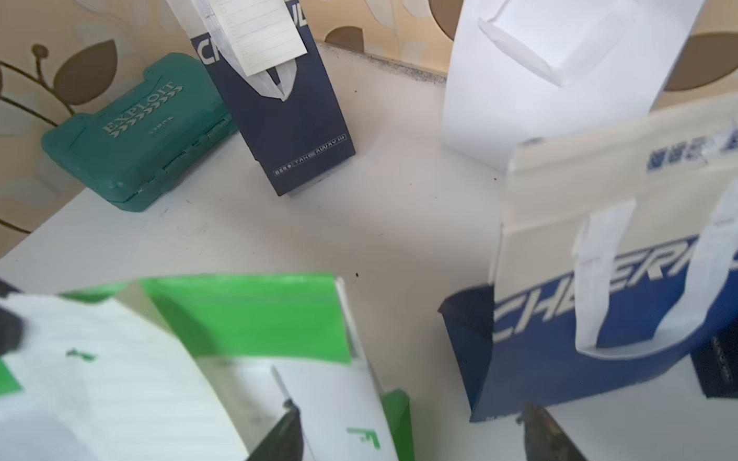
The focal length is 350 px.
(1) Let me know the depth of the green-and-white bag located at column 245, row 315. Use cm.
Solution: 13.4 cm
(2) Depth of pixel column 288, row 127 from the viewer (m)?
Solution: 0.453 m
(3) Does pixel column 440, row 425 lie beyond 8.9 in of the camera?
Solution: Yes
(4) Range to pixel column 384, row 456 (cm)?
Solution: 16.4 cm
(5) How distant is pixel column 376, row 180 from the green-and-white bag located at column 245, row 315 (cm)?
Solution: 37.4 cm
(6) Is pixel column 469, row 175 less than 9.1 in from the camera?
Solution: No
